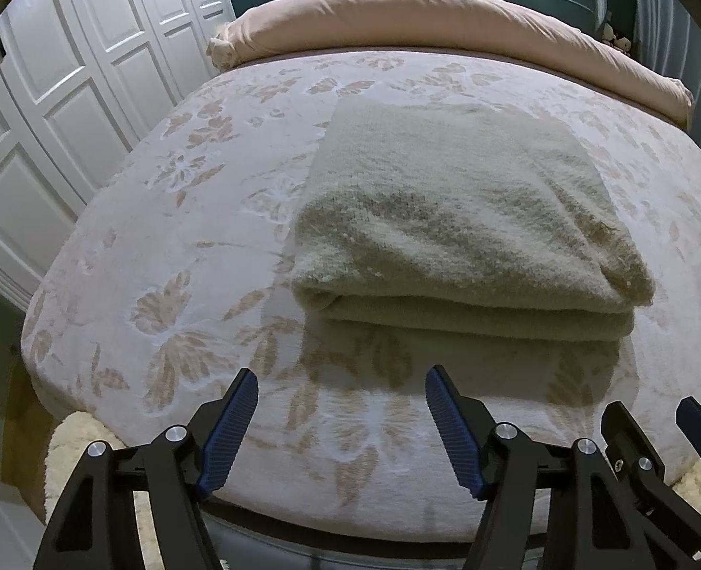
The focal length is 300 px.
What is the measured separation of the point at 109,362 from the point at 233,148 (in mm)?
304

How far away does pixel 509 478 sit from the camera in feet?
0.169

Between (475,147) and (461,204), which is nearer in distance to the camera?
(461,204)

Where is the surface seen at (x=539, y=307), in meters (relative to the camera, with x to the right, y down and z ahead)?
(0.110, 0.012, 0.147)

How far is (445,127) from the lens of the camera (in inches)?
8.11

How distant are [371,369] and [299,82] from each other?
543 mm

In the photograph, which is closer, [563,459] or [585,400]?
[563,459]

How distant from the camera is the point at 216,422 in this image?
74 mm

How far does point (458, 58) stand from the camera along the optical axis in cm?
50.9

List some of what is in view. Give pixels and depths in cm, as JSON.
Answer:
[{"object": "folded garment", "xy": [458, 224], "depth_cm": 15.1}]

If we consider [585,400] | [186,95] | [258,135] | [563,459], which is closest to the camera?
[563,459]

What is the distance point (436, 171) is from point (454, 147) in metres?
0.039

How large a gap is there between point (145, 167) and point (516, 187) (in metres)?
0.506

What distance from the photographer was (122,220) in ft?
1.002

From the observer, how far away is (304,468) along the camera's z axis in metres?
0.152

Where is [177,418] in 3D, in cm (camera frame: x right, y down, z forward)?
(-12.4, 9.5, 17.1)

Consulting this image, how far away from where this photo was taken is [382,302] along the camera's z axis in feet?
0.584

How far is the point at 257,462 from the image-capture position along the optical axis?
155mm
